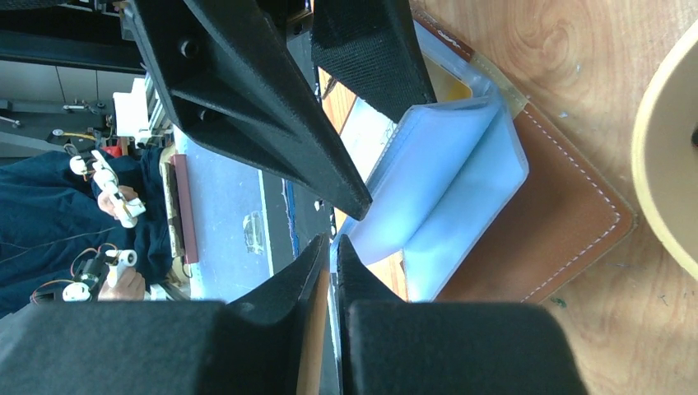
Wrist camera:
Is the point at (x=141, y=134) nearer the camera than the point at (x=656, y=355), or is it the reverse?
Looks like the point at (x=656, y=355).
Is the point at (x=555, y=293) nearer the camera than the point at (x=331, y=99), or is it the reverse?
Looks like the point at (x=555, y=293).
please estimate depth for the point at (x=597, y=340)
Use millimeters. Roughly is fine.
Maybe 129 millimeters.
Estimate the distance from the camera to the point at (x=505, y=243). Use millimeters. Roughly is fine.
Looks like 139 millimeters.
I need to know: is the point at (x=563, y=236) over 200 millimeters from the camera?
No
